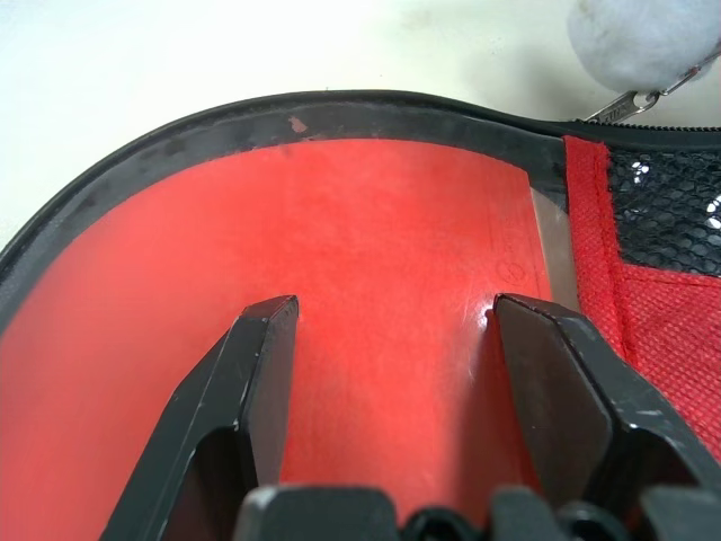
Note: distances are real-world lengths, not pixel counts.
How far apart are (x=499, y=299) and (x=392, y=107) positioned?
0.07 m

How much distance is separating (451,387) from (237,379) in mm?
51

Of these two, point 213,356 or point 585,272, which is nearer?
point 213,356

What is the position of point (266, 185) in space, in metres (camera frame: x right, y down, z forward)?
(-0.029, -0.026, 0.133)

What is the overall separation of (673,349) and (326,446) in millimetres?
78

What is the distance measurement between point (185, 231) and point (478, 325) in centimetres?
8.4

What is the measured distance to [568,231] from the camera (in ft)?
0.39

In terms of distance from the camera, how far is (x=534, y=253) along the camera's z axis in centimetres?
11.6

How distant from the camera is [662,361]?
9.5 cm

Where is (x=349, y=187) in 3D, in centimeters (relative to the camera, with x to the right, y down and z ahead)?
(-0.4, -2.4, 13.1)

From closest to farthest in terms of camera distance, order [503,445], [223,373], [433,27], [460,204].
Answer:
[223,373] < [503,445] < [460,204] < [433,27]

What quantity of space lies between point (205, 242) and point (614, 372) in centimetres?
10.2

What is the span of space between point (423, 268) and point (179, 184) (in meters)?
0.08

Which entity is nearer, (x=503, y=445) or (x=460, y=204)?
(x=503, y=445)

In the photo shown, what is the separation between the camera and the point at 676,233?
0.356 feet

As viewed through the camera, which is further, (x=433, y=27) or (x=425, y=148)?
(x=433, y=27)

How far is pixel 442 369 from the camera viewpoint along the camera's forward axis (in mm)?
101

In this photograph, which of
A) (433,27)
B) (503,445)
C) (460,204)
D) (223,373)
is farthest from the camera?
(433,27)

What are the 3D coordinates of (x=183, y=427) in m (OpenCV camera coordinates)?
(-0.025, 0.022, 0.060)

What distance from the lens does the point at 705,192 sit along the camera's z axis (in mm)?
110

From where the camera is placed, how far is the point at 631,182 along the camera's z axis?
117 millimetres

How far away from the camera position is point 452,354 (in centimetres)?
10.2

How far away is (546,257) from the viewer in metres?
0.12
